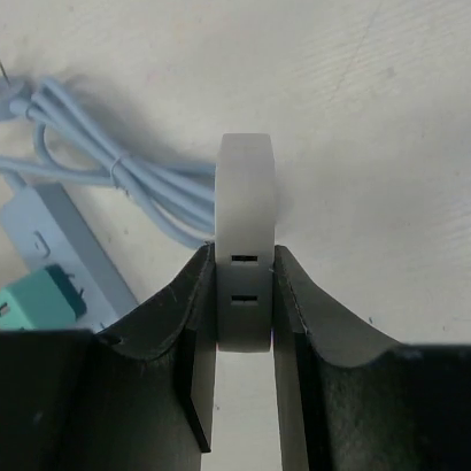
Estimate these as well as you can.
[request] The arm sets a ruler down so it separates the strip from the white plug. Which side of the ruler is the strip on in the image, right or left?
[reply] left
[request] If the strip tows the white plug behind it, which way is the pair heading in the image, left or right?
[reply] left
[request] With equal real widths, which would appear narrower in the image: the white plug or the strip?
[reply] the strip
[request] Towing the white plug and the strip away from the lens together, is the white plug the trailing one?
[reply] yes
